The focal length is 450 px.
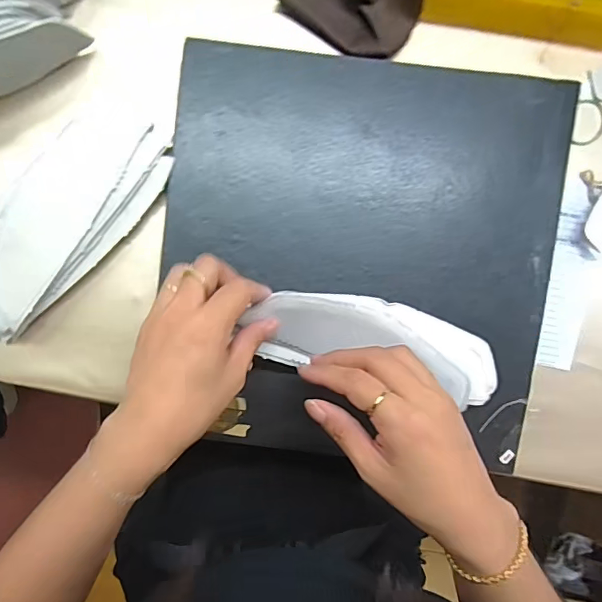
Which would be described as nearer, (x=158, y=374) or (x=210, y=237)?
(x=158, y=374)

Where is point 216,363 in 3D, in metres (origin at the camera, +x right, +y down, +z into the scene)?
(-0.051, 0.037, 0.262)

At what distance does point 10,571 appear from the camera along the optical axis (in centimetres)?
25.6

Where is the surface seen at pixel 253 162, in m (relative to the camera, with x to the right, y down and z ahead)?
(-0.041, -0.103, 0.375)

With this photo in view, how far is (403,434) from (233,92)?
28.0 centimetres

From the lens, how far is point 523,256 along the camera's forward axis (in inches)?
16.01

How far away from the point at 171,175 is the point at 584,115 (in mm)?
334

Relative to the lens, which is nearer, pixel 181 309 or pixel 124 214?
pixel 181 309

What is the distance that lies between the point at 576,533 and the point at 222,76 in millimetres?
1091

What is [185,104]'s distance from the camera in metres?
0.376

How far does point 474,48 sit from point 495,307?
20.7 centimetres

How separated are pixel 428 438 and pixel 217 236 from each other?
8.51 inches

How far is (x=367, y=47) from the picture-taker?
41.1 cm

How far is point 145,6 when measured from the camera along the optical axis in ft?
1.293

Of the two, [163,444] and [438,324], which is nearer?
[163,444]

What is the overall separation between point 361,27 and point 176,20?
0.144 metres

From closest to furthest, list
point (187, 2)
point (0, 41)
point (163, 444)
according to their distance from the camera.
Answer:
point (163, 444)
point (0, 41)
point (187, 2)

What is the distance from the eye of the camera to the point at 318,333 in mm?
341

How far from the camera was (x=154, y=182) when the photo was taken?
0.370 meters

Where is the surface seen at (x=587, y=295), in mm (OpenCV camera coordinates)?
(230, 3, 438)

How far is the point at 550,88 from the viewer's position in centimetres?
42.1

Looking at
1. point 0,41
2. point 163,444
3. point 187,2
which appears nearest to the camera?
point 163,444

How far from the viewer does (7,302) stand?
33.1 cm
